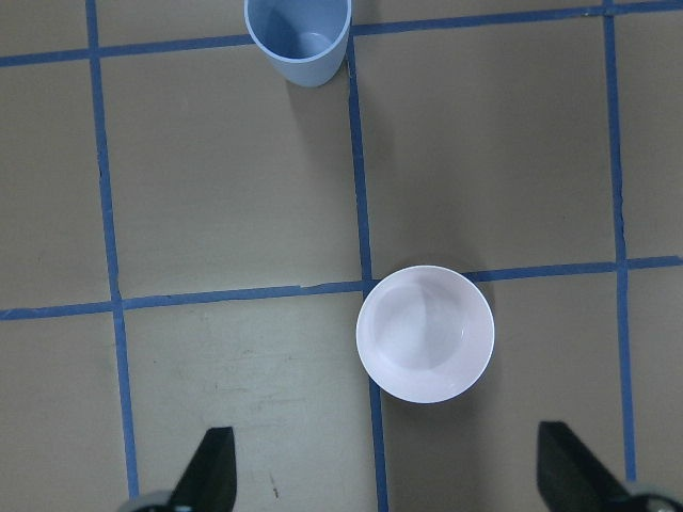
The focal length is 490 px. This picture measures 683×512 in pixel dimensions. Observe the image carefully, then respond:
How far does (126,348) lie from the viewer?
19.03 inches

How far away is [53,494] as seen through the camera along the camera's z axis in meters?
0.489

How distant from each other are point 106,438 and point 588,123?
21.94 inches

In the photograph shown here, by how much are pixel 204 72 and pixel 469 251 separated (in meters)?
0.306

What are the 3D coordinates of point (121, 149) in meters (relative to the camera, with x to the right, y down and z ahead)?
(-0.215, -0.104, 0.477)

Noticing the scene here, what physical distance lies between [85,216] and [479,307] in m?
0.383

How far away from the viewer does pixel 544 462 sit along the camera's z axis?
141 millimetres

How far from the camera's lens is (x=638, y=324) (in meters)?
0.474

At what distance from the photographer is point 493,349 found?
477 mm

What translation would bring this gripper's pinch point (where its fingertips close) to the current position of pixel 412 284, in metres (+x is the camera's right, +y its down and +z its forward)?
(0.052, -0.033, 0.308)

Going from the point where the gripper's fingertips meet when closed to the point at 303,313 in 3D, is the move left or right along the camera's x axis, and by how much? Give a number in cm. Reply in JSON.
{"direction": "left", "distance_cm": 5.2}

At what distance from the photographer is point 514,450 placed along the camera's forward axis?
480 mm

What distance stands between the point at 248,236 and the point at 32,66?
265 millimetres

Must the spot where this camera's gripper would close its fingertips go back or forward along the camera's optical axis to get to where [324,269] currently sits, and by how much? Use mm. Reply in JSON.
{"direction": "forward", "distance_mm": 317}

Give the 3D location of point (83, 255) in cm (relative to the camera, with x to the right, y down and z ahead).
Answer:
(-25.3, -0.3, 48.1)

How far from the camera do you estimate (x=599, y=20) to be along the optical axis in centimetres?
46.4

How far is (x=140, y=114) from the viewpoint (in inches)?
18.72

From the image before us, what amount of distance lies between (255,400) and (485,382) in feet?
0.733

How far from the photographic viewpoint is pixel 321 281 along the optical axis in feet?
1.568

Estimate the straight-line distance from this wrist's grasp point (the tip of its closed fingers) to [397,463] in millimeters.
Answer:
355

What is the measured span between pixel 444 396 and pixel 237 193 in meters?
0.270

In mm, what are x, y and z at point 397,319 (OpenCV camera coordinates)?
(51, 59, 474)
